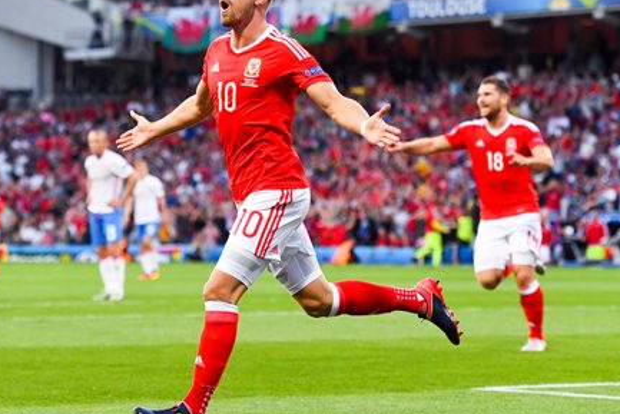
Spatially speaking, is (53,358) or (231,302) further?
(53,358)

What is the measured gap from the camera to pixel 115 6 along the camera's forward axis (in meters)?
60.0

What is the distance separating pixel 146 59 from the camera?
59.6m

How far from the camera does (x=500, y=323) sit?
1842 centimetres

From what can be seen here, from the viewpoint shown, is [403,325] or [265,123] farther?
[403,325]

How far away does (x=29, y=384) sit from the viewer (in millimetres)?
11447

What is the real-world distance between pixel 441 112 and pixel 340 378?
38.3 m

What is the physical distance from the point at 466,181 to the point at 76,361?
3186cm

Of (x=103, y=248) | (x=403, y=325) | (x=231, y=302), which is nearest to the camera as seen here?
(x=231, y=302)

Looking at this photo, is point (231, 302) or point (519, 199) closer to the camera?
point (231, 302)

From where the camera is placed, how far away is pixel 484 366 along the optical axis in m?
12.9

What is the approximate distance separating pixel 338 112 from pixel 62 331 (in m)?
9.25

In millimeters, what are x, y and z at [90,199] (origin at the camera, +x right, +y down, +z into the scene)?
(-3199, -104, 23416)

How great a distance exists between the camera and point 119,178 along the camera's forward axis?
23.2 metres

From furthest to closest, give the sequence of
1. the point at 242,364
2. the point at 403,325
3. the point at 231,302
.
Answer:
the point at 403,325, the point at 242,364, the point at 231,302

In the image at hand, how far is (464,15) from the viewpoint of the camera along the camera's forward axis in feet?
162

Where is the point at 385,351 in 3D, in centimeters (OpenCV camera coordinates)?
(68, 130, 1445)

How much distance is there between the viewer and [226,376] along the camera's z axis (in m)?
12.1

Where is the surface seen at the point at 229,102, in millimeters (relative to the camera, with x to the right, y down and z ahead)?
(-436, -568, 8726)

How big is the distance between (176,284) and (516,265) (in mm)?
14915

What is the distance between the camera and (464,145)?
1466cm

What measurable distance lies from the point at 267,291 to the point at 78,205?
26.1 meters

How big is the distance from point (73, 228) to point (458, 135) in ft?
118
